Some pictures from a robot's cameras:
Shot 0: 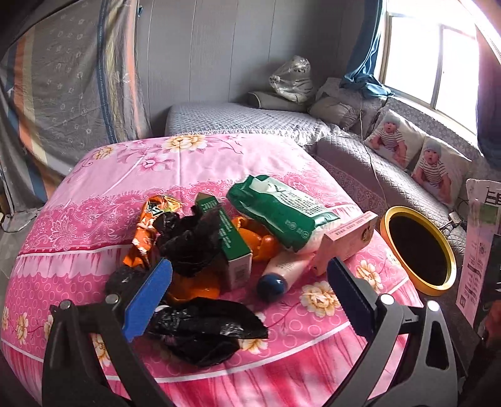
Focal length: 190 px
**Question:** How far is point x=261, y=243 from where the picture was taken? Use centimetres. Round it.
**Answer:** 22 centimeters.

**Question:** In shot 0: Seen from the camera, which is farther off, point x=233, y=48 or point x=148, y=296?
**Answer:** Point x=233, y=48.

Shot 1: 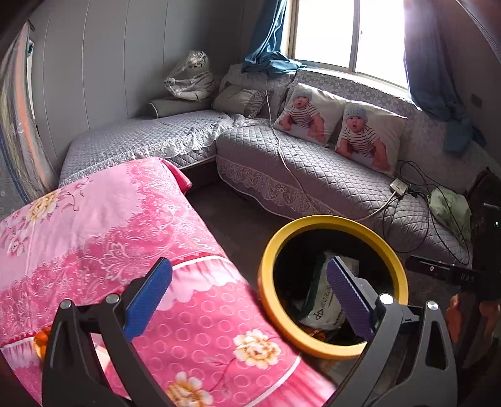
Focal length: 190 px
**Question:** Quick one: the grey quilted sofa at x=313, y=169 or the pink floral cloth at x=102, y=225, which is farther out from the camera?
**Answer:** The grey quilted sofa.

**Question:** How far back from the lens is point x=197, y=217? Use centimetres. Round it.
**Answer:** 36 centimeters.

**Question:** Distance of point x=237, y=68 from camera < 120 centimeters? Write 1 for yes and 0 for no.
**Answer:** 0

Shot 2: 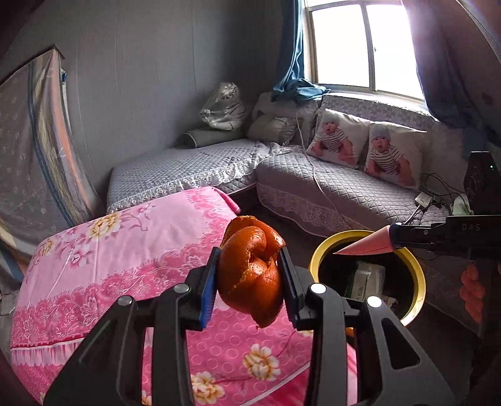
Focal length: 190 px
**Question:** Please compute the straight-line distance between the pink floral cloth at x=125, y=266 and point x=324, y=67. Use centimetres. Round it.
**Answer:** 229 centimeters.

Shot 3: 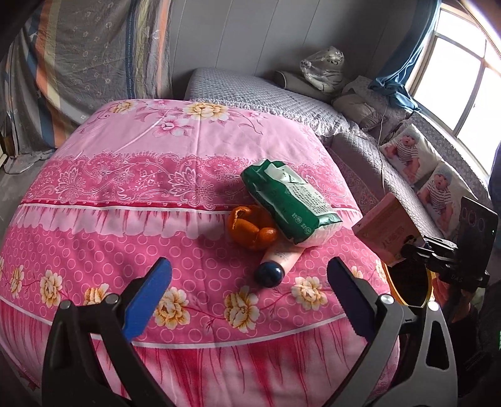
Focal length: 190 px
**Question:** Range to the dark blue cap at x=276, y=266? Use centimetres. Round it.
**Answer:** 21 centimeters.

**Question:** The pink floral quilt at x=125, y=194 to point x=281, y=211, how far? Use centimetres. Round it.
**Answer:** 23 centimeters.

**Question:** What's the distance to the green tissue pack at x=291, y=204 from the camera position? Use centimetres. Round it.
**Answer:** 25 centimeters.

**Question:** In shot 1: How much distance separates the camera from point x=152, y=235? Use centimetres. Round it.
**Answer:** 26 centimeters.

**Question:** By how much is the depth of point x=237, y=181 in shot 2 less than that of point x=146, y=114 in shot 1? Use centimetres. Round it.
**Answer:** 26 centimeters.

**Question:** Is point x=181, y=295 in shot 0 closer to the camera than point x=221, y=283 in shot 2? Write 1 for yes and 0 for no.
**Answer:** 0

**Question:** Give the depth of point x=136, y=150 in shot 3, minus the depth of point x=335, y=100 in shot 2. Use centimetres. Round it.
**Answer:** -97 centimeters.

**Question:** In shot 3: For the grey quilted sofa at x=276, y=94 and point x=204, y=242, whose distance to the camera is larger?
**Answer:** The grey quilted sofa at x=276, y=94.

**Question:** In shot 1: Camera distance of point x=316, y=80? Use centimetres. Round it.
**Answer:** 115 centimeters.

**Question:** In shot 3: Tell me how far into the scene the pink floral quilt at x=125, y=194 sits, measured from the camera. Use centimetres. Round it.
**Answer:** 25 centimeters.

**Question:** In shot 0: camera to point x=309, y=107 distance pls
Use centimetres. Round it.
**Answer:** 176 centimeters.

